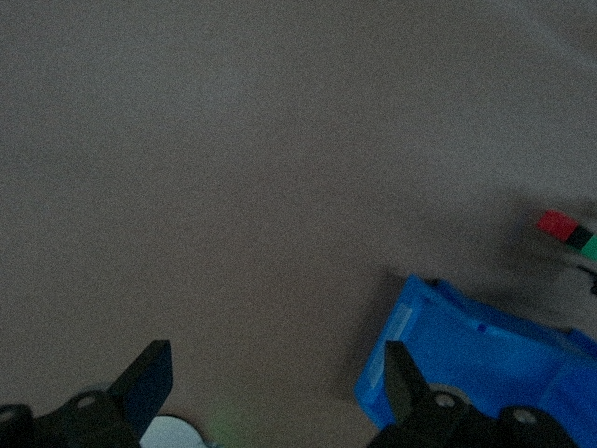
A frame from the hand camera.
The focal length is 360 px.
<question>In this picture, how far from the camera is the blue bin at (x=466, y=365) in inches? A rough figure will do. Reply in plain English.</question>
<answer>Depth: 26 inches.</answer>
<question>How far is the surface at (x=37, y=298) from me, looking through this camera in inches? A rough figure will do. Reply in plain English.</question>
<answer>25 inches or so.</answer>
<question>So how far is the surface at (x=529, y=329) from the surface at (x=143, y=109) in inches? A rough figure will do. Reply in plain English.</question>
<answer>27 inches or so.</answer>
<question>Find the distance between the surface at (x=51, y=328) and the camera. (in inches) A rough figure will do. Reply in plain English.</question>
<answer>About 25 inches from the camera.</answer>
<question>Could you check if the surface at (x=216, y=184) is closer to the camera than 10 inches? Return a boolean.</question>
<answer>false</answer>
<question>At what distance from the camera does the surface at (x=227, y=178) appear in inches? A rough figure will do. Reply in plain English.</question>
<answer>The camera is 23 inches from the surface at (x=227, y=178).</answer>
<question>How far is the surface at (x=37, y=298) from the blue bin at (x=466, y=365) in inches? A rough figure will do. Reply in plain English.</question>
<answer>It comes to 31 inches.</answer>
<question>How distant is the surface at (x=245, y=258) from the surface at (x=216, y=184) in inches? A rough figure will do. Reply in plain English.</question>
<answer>The distance is about 5 inches.</answer>
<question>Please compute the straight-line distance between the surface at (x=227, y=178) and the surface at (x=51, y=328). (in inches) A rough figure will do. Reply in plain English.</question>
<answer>Around 17 inches.</answer>
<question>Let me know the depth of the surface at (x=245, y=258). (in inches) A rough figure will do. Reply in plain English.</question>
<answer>I'd say 24 inches.</answer>
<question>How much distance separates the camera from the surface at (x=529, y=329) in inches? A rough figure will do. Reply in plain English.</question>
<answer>About 22 inches from the camera.</answer>
